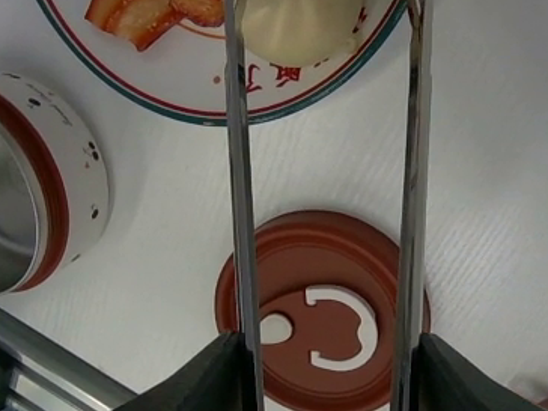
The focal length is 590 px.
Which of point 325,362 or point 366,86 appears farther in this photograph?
point 325,362

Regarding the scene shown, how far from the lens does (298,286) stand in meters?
0.302

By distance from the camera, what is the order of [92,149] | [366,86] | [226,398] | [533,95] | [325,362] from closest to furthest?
1. [226,398]
2. [533,95]
3. [366,86]
4. [325,362]
5. [92,149]

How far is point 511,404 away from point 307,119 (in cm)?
21.3

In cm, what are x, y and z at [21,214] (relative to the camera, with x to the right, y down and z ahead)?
(-14.8, 0.6, 36.5)

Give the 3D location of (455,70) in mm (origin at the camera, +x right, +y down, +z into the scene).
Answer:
(79, -59, 255)

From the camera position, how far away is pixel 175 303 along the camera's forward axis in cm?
35.4

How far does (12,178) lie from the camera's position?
35.9cm

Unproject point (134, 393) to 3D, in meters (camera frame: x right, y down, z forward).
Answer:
(-0.094, 0.127, 0.398)

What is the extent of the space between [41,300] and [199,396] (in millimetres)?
328

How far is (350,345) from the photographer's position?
11.64 inches

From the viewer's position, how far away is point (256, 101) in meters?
0.276

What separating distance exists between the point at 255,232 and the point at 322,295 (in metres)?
0.050

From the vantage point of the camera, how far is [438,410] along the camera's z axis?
0.110 m

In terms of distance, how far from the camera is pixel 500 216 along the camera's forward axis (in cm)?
26.6

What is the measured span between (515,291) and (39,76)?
27.4 cm

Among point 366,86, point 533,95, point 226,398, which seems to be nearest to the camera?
point 226,398

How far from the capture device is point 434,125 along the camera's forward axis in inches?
10.45

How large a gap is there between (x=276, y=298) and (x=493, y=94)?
145 mm

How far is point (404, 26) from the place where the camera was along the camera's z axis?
10.21 inches

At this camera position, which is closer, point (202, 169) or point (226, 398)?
point (226, 398)

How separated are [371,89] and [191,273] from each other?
0.482ft

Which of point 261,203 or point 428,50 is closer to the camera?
point 428,50
